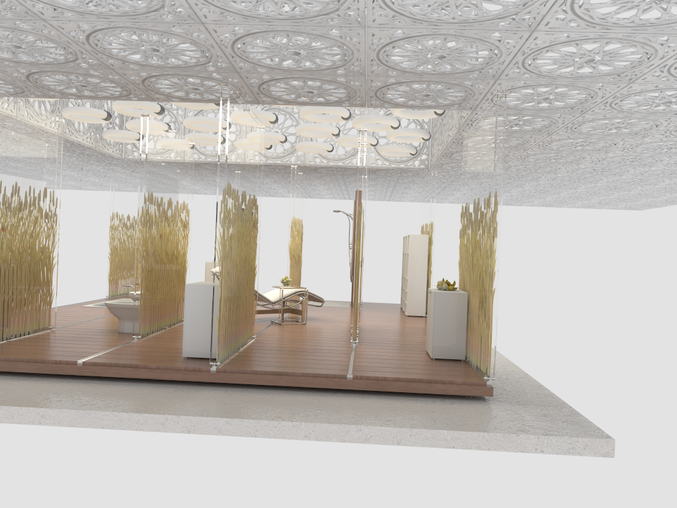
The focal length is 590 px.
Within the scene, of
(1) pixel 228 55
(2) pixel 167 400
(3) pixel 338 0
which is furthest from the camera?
(1) pixel 228 55

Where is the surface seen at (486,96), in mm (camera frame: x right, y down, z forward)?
(1549, -1646, 6145)

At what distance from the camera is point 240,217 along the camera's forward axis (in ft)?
19.9

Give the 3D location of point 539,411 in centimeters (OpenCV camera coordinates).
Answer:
(169, 133, 495)

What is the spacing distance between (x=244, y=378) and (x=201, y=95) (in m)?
3.24

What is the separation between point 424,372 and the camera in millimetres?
5541

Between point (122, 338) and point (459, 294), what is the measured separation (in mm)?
3881

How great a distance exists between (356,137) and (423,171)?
243cm

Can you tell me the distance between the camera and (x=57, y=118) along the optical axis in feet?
23.4

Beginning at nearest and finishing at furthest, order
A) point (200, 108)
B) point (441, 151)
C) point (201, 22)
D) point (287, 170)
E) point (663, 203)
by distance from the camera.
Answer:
point (201, 22) → point (200, 108) → point (441, 151) → point (287, 170) → point (663, 203)

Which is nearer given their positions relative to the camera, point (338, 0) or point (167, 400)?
point (338, 0)

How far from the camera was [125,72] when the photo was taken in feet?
19.0

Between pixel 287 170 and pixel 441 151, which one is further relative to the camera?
pixel 287 170

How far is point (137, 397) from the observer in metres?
4.85

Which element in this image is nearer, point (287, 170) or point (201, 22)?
point (201, 22)

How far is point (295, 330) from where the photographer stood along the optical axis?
26.6 ft

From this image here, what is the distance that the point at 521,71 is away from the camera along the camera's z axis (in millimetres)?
5254

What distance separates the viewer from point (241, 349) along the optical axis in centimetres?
640

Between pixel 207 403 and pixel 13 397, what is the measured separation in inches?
60.8

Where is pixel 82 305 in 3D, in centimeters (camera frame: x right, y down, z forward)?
(-444, 89, 1018)

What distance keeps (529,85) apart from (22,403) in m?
5.25

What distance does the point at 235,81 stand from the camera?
19.5 ft

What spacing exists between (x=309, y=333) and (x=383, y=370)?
2413 mm
